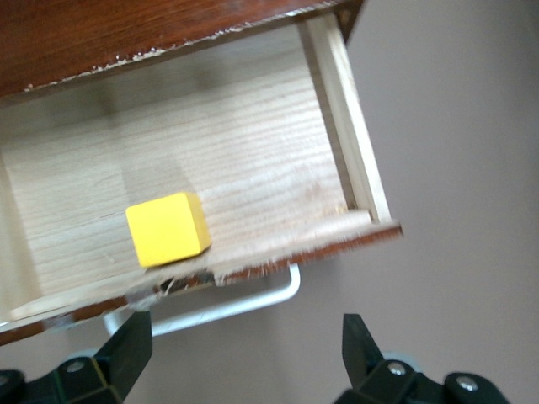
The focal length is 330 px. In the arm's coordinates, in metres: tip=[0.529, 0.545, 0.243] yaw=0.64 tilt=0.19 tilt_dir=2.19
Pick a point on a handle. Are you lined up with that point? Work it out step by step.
Handle: pixel (244, 303)
Going straight down, the gripper lands at: (260, 265)
Offset right in the picture ≈ -0.011 m
Offset up in the picture ≈ -0.016 m
Picture right, in the arm's axes = (cos(yaw), sin(yaw)) = (cos(0.64), sin(0.64)) = (0.802, 0.597)
Picture up, in the arm's axes = (-sin(yaw), cos(yaw)) = (-0.597, 0.802)
Move = offset right × picture right + offset up × picture up = -0.011 × (0.802, 0.597) + (-0.016) × (-0.597, 0.802) = (0.001, -0.019) m
Goal = tip + move = (0.529, 0.545) + (0.001, -0.019) = (0.530, 0.526) m
Length of the move = √(0.001² + (-0.019)²) = 0.019 m
Lined up (within 0.02 m)? 0.019 < 0.02, so yes
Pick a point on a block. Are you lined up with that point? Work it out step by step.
Block: pixel (167, 229)
Going straight down, the gripper lands at: (260, 265)
Offset right in the picture ≈ -0.068 m
Offset up in the picture ≈ 0.047 m
Picture right, in the arm's axes = (cos(yaw), sin(yaw)) = (cos(0.64), sin(0.64)) = (0.802, 0.597)
Picture up, in the arm's axes = (-sin(yaw), cos(yaw)) = (-0.597, 0.802)
Move = offset right × picture right + offset up × picture up = -0.068 × (0.802, 0.597) + 0.047 × (-0.597, 0.802) = (-0.083, -0.003) m
Goal = tip + move = (0.529, 0.545) + (-0.083, -0.003) = (0.446, 0.542) m
Length of the move = √((-0.083)² + (-0.003)²) = 0.083 m
Lined up (within 0.02 m)? 0.083 ≥ 0.02, so no
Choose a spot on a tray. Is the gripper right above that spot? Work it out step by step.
Tray: pixel (253, 151)
Going straight down, the gripper lands at: (260, 265)
Offset right in the picture ≈ -0.004 m
Offset up in the picture ≈ 0.117 m
Picture right, in the arm's axes = (cos(yaw), sin(yaw)) = (cos(0.64), sin(0.64)) = (0.802, 0.597)
Picture up, in the arm's axes = (-sin(yaw), cos(yaw)) = (-0.597, 0.802)
Move = offset right × picture right + offset up × picture up = -0.004 × (0.802, 0.597) + 0.117 × (-0.597, 0.802) = (-0.073, 0.091) m
Goal = tip + move = (0.529, 0.545) + (-0.073, 0.091) = (0.456, 0.636) m
Length of the move = √((-0.073)² + 0.091²) = 0.117 m
Lined up (within 0.02 m)? 0.117 ≥ 0.02, so no
